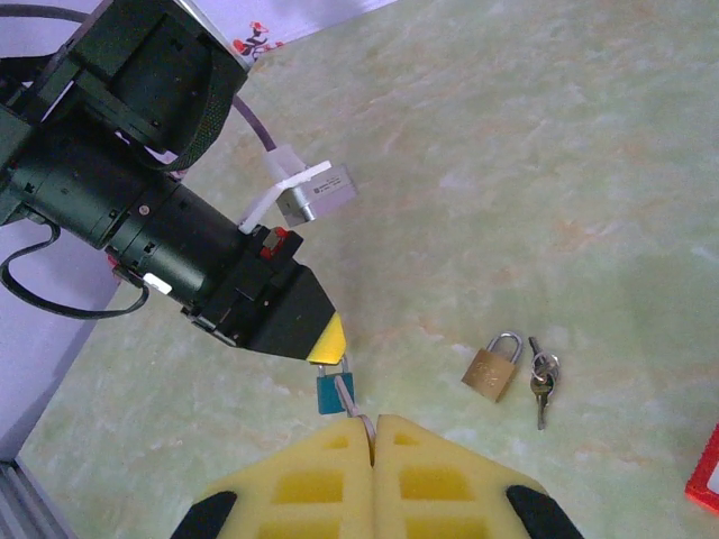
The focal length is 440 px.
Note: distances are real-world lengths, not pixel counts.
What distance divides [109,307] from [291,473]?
2.087ft

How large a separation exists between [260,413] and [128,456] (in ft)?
0.562

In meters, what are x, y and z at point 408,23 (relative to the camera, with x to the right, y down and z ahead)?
(0.056, -0.304, 0.533)

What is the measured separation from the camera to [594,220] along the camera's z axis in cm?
27.9

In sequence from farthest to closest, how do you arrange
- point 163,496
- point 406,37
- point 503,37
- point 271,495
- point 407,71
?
point 406,37 → point 407,71 → point 503,37 → point 163,496 → point 271,495

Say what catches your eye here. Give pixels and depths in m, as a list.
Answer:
- green table (584, 168): 0.302 m
- small brass padlock (492, 371): 0.258 m

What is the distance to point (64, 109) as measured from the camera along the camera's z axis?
19.9cm

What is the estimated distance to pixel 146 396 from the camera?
0.453m

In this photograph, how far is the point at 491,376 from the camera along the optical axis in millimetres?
257

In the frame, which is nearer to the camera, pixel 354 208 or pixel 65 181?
pixel 65 181

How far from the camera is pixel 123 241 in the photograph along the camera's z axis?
219mm

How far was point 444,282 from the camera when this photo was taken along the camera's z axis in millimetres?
319

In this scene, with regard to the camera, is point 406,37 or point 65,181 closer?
point 65,181

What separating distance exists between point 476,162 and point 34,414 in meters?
0.700

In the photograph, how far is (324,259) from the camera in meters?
0.404

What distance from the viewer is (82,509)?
0.421m

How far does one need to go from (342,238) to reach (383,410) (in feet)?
0.554

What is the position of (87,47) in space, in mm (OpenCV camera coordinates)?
(-120, -97, 188)
